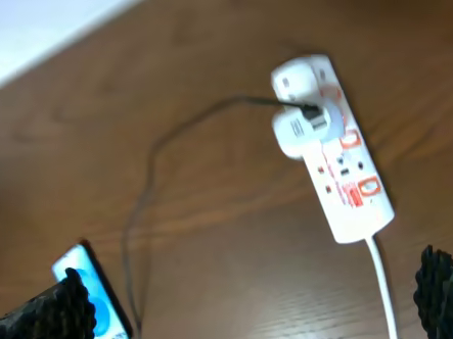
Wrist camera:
how far to strafe and how far to raise or lower to aim at the phone near 112,330 Left 0.182 meters, down 0.317 meters
